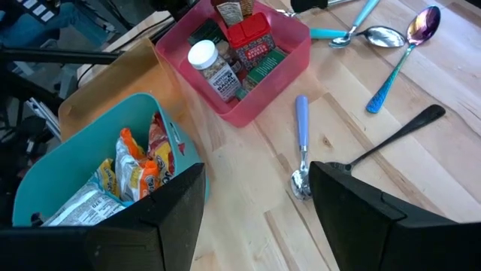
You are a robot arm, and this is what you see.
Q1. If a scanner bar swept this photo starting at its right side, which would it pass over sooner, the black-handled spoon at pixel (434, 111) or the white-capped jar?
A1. the black-handled spoon

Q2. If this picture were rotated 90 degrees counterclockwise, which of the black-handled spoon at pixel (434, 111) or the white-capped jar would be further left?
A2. the white-capped jar

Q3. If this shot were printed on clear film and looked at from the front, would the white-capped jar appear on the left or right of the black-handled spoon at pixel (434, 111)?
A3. left

